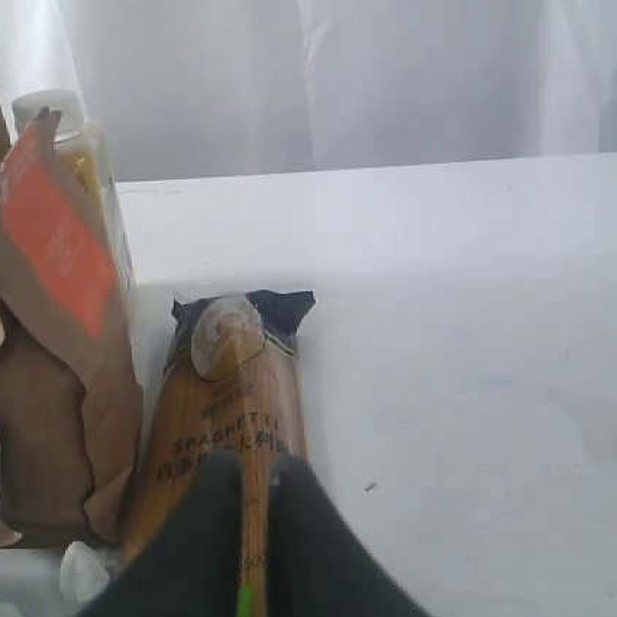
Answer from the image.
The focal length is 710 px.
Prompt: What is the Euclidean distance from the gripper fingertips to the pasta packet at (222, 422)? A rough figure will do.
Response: approx 24 cm

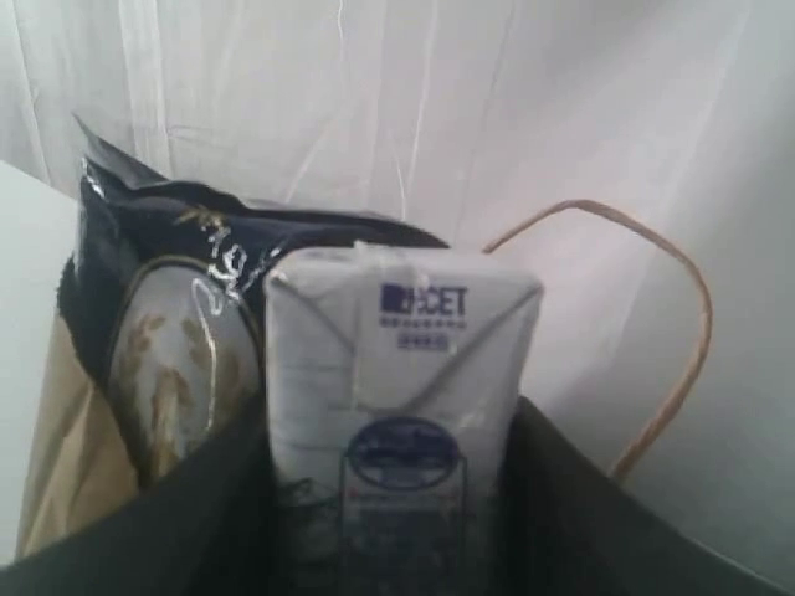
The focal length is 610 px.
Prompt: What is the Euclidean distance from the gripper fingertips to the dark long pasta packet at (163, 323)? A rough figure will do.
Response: approx 5 cm

